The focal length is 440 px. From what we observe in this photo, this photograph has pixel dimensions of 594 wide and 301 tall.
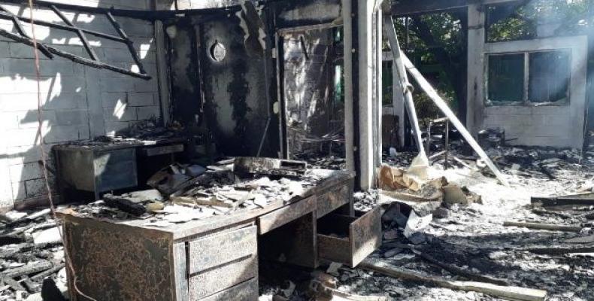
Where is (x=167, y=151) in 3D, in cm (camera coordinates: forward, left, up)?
(713, 209, -2)

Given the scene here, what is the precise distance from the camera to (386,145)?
11.5 m

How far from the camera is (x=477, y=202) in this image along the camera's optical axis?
633 centimetres

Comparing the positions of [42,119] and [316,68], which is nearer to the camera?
[42,119]

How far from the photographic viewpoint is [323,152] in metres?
11.3

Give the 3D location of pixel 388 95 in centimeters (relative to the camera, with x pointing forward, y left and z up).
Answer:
(1200, -248, 150)

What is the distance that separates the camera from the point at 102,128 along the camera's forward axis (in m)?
7.43

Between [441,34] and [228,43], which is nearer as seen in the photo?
[228,43]

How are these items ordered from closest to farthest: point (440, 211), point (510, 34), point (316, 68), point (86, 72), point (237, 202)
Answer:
point (237, 202) < point (440, 211) < point (86, 72) < point (316, 68) < point (510, 34)

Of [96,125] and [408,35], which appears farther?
[408,35]

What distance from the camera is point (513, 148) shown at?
1034 centimetres

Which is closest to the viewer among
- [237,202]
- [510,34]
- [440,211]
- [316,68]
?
[237,202]

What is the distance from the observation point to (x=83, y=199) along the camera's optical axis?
22.4 ft

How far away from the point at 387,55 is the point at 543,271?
27.7ft

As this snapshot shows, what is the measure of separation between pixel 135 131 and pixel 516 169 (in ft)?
23.3

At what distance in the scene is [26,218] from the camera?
573 cm

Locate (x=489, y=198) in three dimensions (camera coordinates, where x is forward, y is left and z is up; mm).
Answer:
(6527, -2850, -706)

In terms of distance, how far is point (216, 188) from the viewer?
3557mm

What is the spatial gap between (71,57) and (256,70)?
9.70ft

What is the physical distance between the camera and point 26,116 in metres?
6.46

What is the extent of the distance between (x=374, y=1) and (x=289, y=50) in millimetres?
4114

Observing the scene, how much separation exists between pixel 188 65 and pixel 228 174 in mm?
4714

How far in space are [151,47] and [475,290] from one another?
6.86 m
